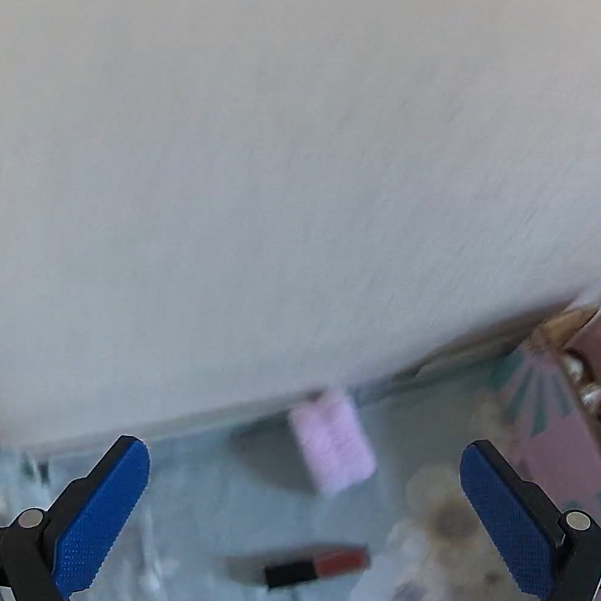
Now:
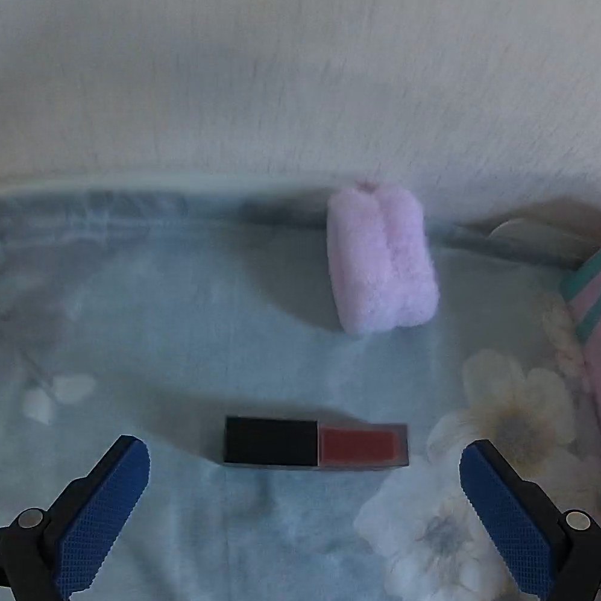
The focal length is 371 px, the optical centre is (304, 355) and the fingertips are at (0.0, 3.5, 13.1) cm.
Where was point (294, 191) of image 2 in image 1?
[263, 416]
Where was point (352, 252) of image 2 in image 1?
[311, 453]
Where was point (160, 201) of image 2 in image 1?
[176, 442]
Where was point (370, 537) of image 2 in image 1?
out of view
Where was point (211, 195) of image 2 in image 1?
[209, 432]
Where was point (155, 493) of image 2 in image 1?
out of view
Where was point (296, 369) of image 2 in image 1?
[294, 524]
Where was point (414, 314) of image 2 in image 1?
[360, 477]
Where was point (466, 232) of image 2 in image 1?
[396, 382]
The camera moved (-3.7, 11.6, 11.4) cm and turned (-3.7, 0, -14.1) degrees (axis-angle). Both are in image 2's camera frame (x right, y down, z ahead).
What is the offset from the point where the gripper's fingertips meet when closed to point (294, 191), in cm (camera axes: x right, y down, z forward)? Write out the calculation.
Same point in image 1: (263, 416)
Lens distortion: small
With the camera's turn undone = (263, 416) rotated by (3.7, 0, 14.1) degrees = (253, 380)
Disparity in y = 380 − 191 = 189 px
Pixels from centre = 380 − 355 = 25 px
Depth = (focal length × move down − pixels from centre × move ahead) / disparity = (371 × 11.6 − 25 × 11.4) / 189 = (4303.6 − 285) / 189 = 4018.6 / 189 = 21.3 cm
Right of the camera ≈ -0.6 cm
Down from the camera ≈ -10.1 cm
Offset = (right, down, depth) − fingertips = (-0.6, -10.1, 21.3) − (0.0, 3.5, 13.1) = (-0.6, -13.6, 8.2) cm
If I closed now, would that point be between the fingertips? no
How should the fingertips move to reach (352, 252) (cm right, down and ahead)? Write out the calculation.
Same point in image 1: (311, 453)
Lens distortion: small
With the camera's turn undone = (311, 453) rotated by (3.7, 0, 14.1) degrees = (290, 427)
Disparity in y = 427 − 252 = 175 px
Pixels from centre = 427 − 355 = 72 px
Depth = (focal length × move down − pixels from centre × move ahead) / disparity = (371 × 11.6 − 72 × 11.4) / 175 = (4303.6 − 820.8) / 175 = 3482.8 / 175 = 19.9 cm
Right of the camera ≈ 2.7 cm
Down from the camera ≈ -5.7 cm
Offset = (right, down, depth) − fingertips = (2.7, -5.7, 19.9) − (0.0, 3.5, 13.1) = (2.7, -9.2, 6.8) cm
If I closed now, would that point be between the fingertips? no
